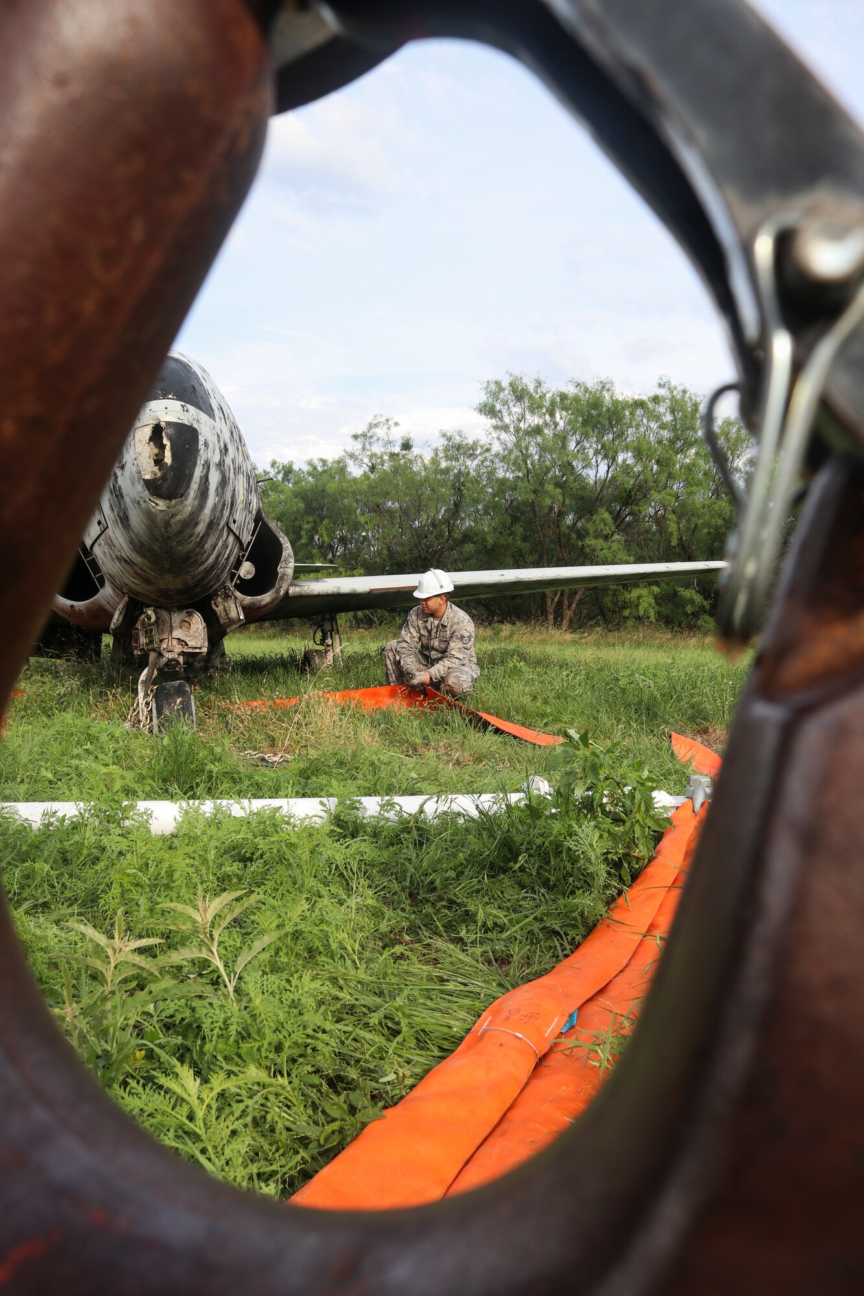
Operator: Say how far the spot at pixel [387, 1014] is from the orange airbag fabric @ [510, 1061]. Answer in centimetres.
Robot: about 46.7 centimetres
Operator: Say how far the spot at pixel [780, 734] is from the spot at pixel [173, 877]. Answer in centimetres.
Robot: about 241.8 centimetres
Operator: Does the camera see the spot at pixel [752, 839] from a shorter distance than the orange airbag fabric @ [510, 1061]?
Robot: yes
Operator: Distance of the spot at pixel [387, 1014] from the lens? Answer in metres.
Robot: about 2.895 metres
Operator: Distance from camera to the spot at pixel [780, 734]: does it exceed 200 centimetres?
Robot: no
